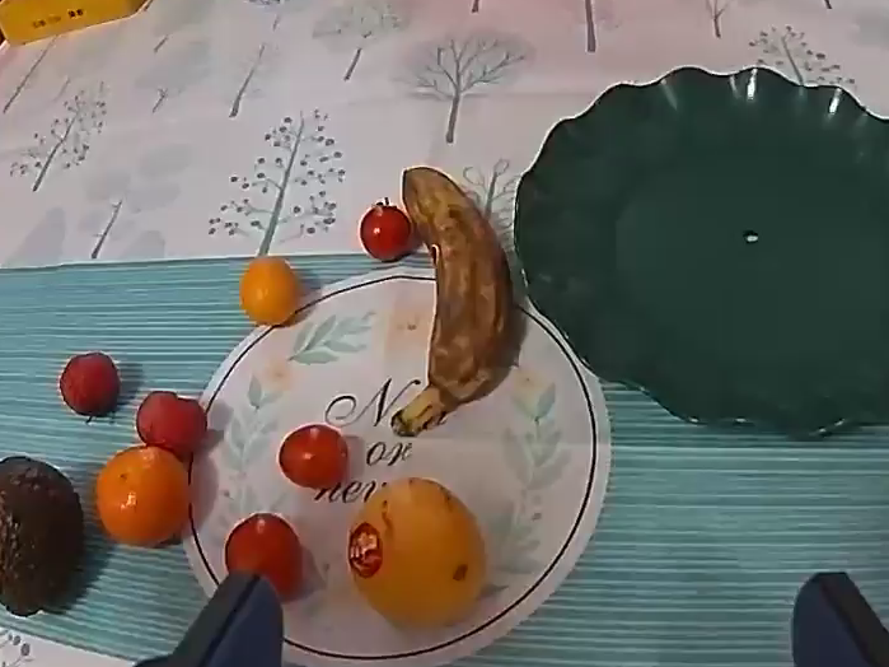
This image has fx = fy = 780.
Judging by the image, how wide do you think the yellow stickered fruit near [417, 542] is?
2.0 in
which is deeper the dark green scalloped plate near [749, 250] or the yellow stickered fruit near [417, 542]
the dark green scalloped plate
